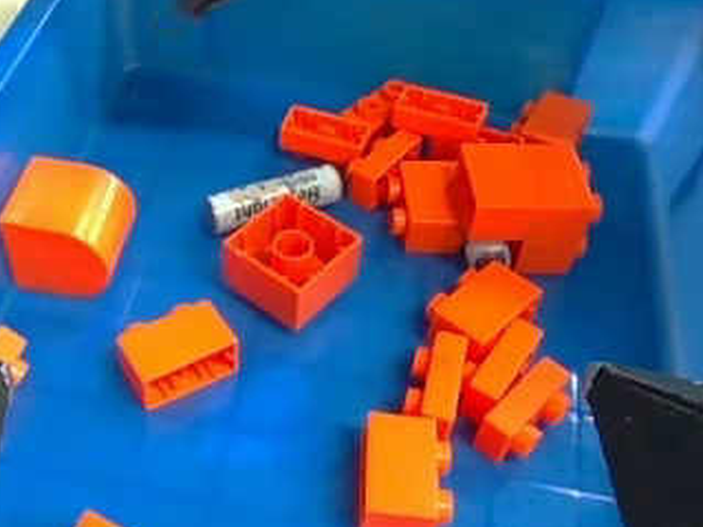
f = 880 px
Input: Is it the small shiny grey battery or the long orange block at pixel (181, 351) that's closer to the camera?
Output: The long orange block, it seems.
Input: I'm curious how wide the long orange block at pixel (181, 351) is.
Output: Close to 3 cm.
